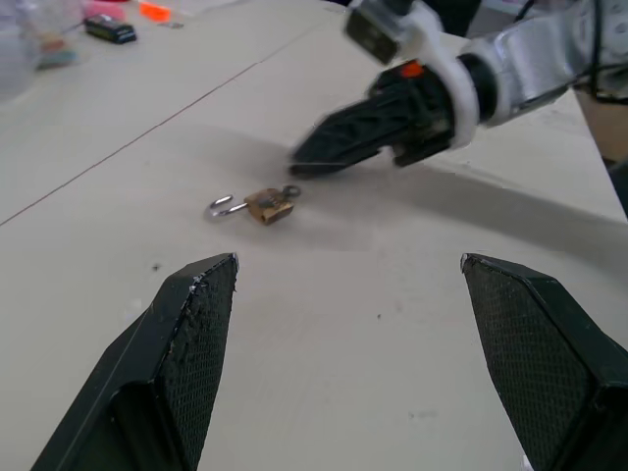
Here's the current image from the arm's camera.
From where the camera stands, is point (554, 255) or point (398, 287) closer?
Point (398, 287).

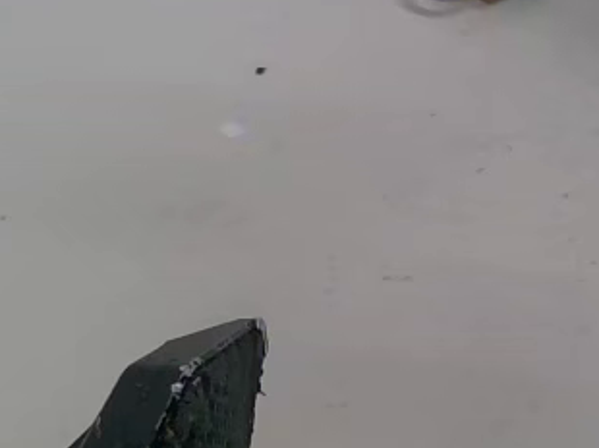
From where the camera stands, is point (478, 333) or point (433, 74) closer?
Point (478, 333).

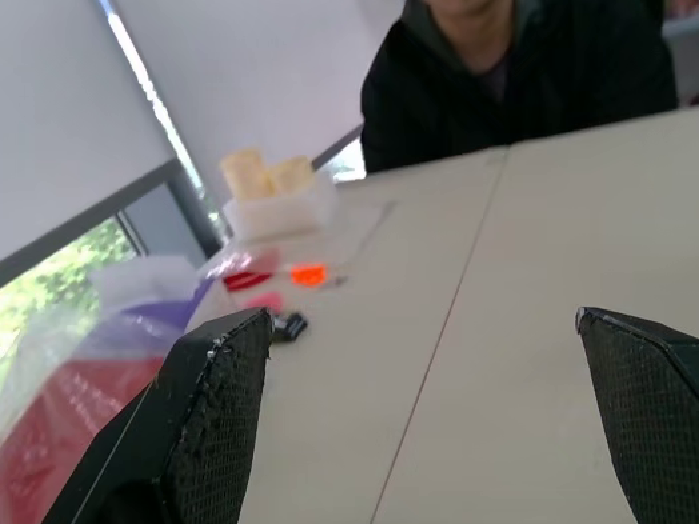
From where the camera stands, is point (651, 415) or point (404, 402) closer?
Point (651, 415).

